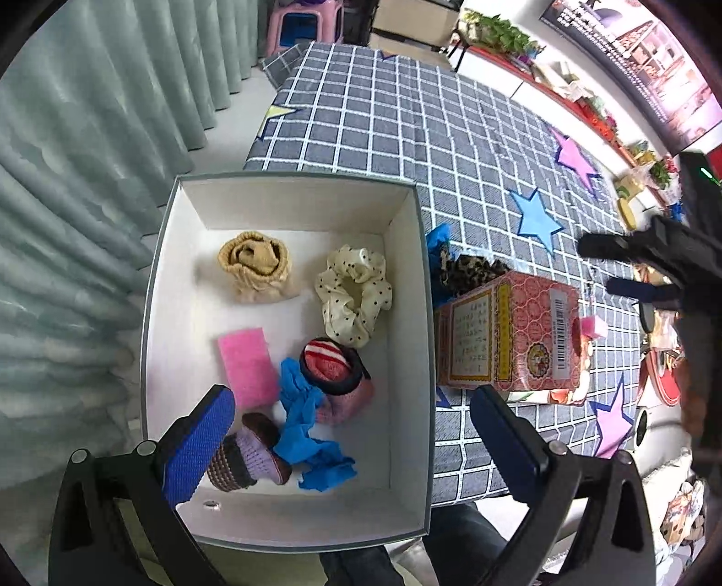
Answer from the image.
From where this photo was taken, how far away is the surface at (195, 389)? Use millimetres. 225
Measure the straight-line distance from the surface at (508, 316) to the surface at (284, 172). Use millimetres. 191
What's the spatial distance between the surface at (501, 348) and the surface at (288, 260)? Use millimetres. 166
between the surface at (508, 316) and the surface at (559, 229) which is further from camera surface at (559, 229)
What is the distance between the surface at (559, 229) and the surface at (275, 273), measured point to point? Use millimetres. 459
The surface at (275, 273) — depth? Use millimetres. 202
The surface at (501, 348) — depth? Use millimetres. 159
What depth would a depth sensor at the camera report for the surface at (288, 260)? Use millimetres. 214
